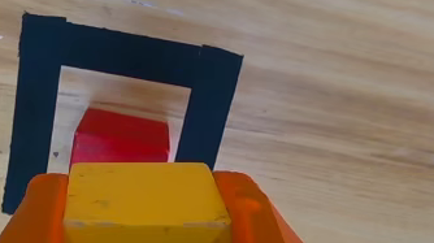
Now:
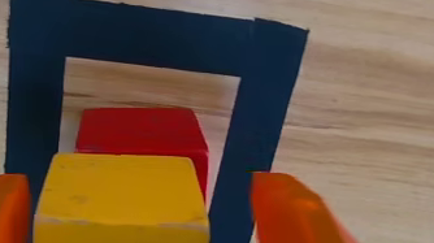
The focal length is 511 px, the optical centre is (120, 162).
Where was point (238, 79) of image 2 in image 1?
[189, 90]
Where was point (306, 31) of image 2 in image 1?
[241, 56]
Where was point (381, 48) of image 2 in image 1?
[299, 72]
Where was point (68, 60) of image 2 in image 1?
[62, 68]
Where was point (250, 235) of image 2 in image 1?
hidden
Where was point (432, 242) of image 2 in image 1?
[347, 232]
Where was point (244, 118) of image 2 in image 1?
[194, 121]
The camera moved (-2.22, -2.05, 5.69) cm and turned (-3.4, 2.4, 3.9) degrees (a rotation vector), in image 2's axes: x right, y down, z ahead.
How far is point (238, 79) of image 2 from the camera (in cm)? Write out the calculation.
In image 1: (189, 90)
Lens distortion: small
Without the rotation = (189, 90) rotated by (3.4, -2.4, -3.9) degrees = (162, 55)
Disparity in x = 162 - 238 = -76 px
Pixels from centre = 162 - 120 = 42 px
Depth = (focal length * move right - pixels from centre * move ahead) / disparity = (511 * (-2.22) - 42 * 5.69) / (-76) = (-1134.42 - 238.98) / (-76) = -1373.4 / (-76) = 18.1 cm
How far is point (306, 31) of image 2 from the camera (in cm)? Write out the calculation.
In image 1: (241, 56)
Lens distortion: small
Without the rotation = (241, 56) rotated by (3.4, -2.4, -3.9) degrees = (212, 18)
Disparity in x = 212 - 306 = -94 px
Pixels from centre = 212 - 120 = 92 px
Depth = (focal length * move right - pixels from centre * move ahead) / disparity = (511 * (-2.22) - 92 * 5.69) / (-94) = (-1134.42 - 523.48) / (-94) = -1657.9 / (-94) = 17.6 cm
